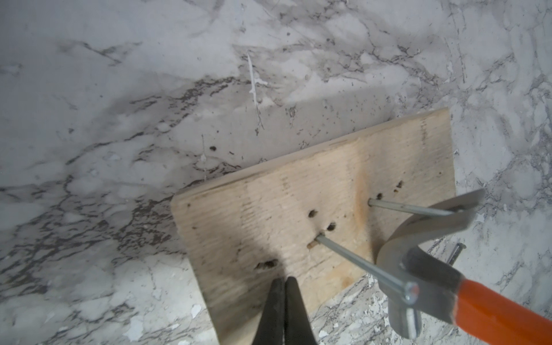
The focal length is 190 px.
Kindly provide the distance between the spot at (370,327) and the spot at (164,51). Report lengths in m.
0.223 m
Which has the larger distance to the camera, the spot at (330,98) or the spot at (357,168)?
the spot at (330,98)
i need the depth for the spot at (370,327)
Report lengths in m.
0.158 m
